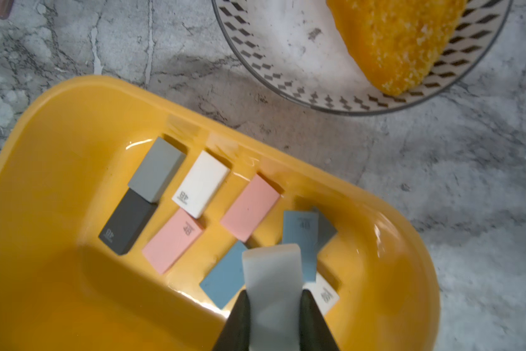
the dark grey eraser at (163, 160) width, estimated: 1.0 in
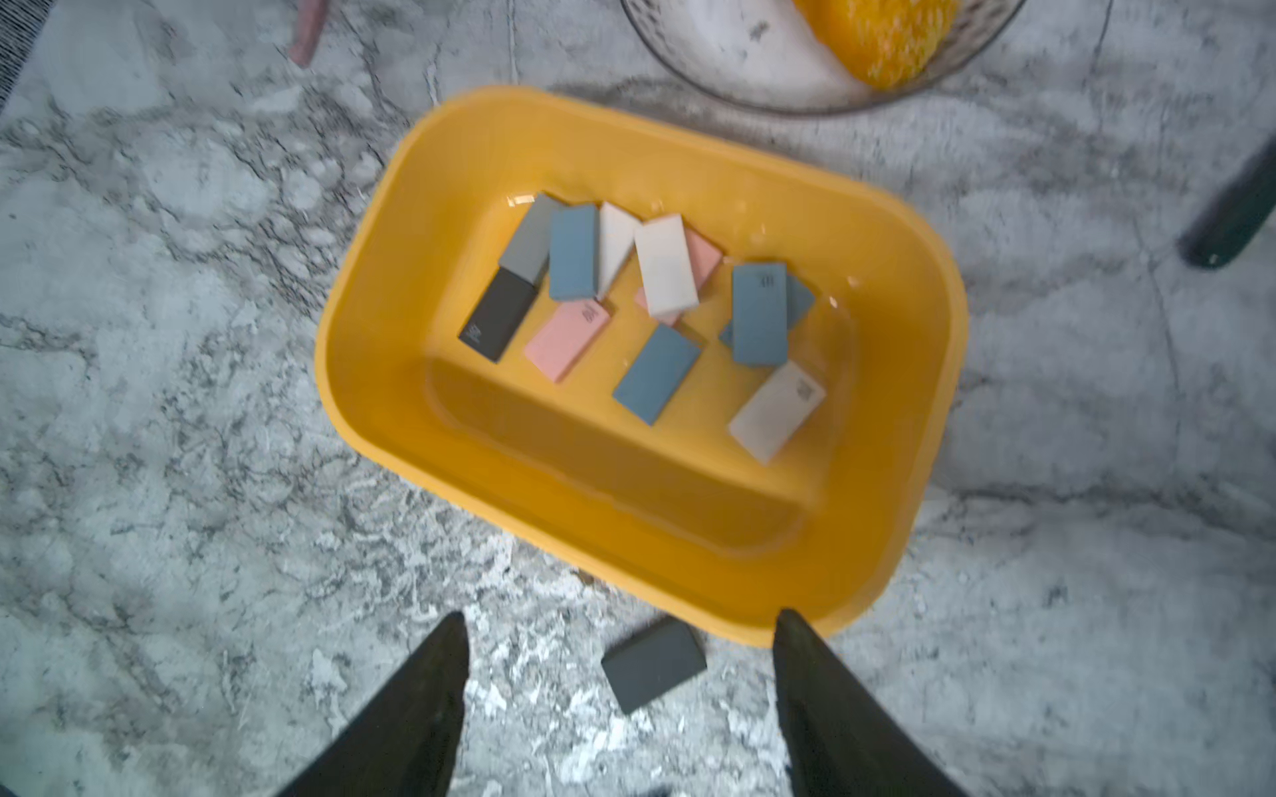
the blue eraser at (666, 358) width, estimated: 1.0 in
